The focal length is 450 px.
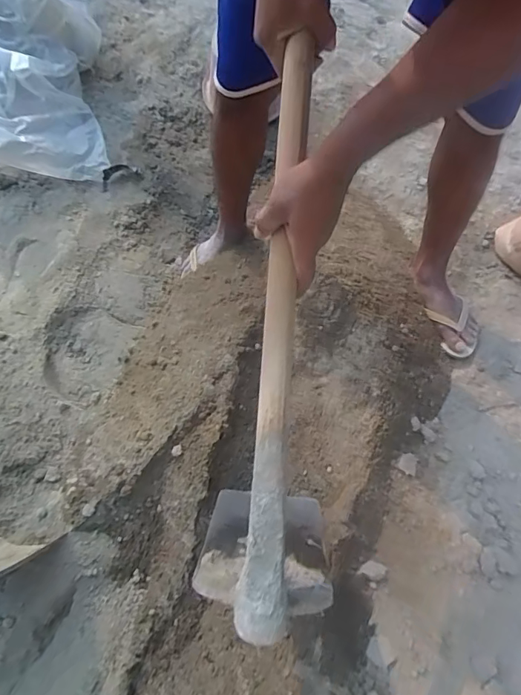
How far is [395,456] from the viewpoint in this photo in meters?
0.851

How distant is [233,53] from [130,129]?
2.292ft

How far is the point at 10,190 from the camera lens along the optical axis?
117.9cm

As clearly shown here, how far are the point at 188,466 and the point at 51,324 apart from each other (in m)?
0.465

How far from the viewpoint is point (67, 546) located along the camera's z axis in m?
0.769

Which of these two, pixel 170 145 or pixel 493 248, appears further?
pixel 170 145

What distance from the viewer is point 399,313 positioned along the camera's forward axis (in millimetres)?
986

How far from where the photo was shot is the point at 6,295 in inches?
41.48

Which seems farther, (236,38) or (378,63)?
(378,63)

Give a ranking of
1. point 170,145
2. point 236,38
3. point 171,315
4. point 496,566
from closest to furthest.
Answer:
point 236,38
point 496,566
point 171,315
point 170,145

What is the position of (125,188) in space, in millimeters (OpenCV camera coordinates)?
(-367, -432, 1236)

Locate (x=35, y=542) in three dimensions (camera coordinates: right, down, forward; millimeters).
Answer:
(-379, 328, 763)

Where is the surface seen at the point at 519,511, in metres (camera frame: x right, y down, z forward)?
(0.481, 0.304, 0.843)

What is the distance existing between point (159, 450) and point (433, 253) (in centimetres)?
68.8

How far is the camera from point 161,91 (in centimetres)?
132.8

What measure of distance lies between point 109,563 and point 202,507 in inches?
7.28

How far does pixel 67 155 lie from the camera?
118.6 centimetres

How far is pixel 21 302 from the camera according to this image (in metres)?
1.044

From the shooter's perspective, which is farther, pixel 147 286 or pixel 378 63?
pixel 378 63

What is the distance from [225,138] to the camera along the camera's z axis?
83.2cm

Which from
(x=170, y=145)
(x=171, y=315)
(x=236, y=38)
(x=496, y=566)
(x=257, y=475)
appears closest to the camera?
(x=257, y=475)

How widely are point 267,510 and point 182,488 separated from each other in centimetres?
41.0

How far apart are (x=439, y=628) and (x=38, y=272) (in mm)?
1084
